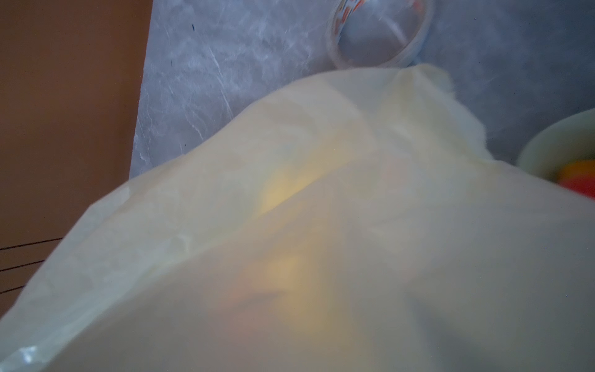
offset to the tape roll at pixel (380, 32), gripper frame ... right: 9.5 cm; up: 11.8 cm; forward: 19.3 cm
